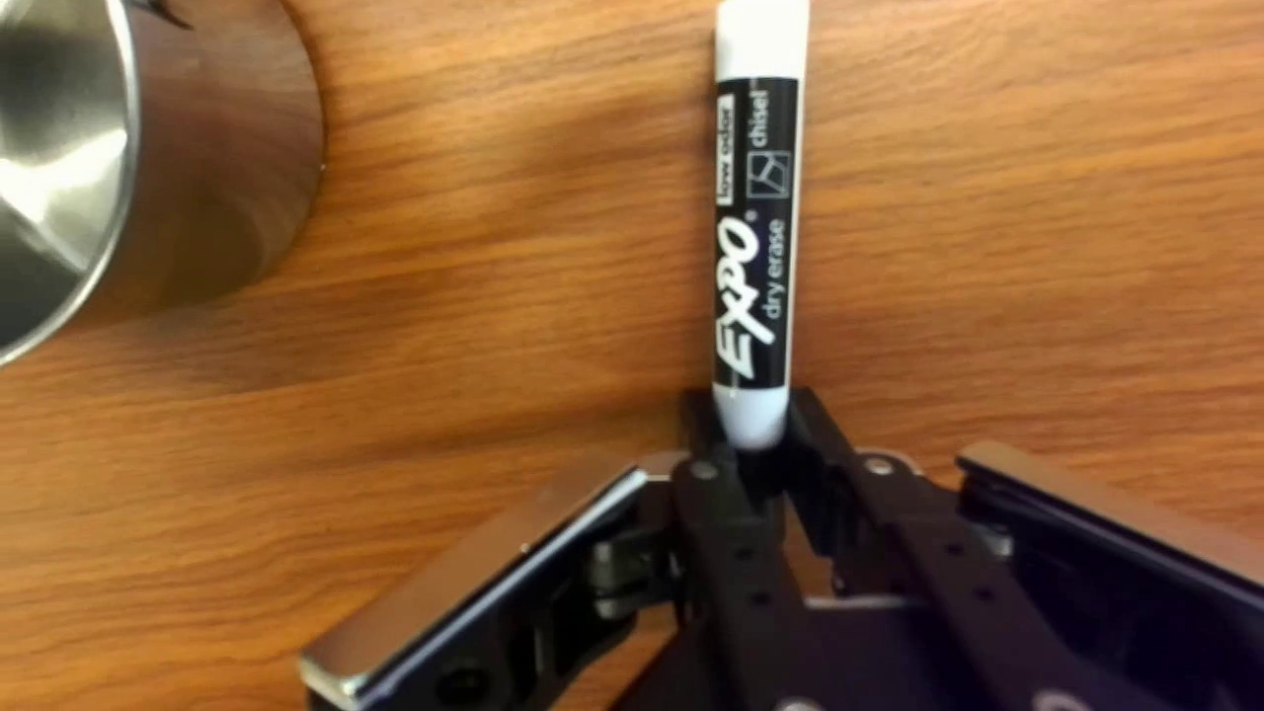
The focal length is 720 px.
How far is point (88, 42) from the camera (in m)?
0.170
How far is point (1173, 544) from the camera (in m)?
0.099
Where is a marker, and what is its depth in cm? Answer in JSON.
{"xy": [756, 237], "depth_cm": 14.0}
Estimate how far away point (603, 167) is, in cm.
16.7
